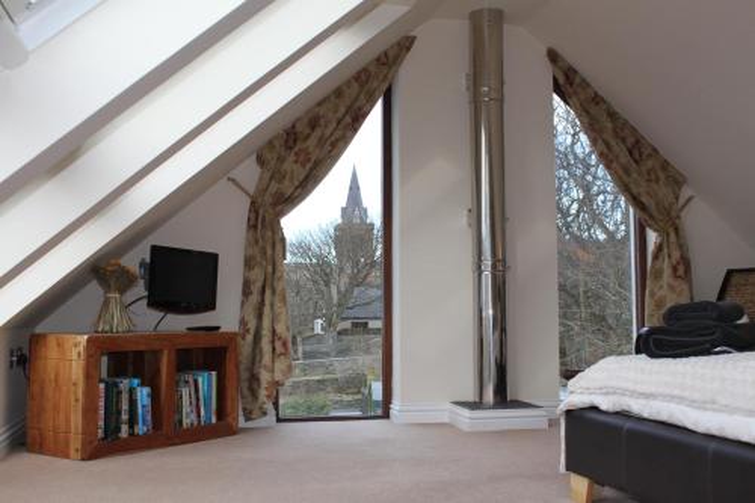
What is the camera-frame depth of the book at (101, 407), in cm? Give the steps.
Opposite edges: (101, 382), (100, 439)
Physical size across the view ≈ 26.5 cm
Size in pixels = √((101 - 100)² + (439 - 382)²) = 57 px
Focal length ≈ 790 px
Distance = focal length × physical size / size in pixels = 790 × 26.5 / 57 = 367.3 cm
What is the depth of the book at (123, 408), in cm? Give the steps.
Opposite edges: (123, 379), (123, 438)
Physical size across the view ≈ 27.9 cm
Size in pixels = 438 - 379 = 59 px
Distance = focal length × physical size / size in pixels = 790 × 27.9 / 59 = 373.6 cm
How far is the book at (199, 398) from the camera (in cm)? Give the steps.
Opposite edges: (198, 372), (200, 424)
Physical size across the view ≈ 27.3 cm
Size in pixels = √((200 - 198)² + (424 - 372)²) = 52 px
Distance = focal length × physical size / size in pixels = 790 × 27.3 / 52 = 414.8 cm
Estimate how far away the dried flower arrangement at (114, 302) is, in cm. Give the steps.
Opposite edges: (115, 260), (116, 333)
Physical size across the view ≈ 35.9 cm
Size in pixels = √((116 - 115)² + (333 - 260)²) = 73 px
Distance = focal length × physical size / size in pixels = 790 × 35.9 / 73 = 388.5 cm
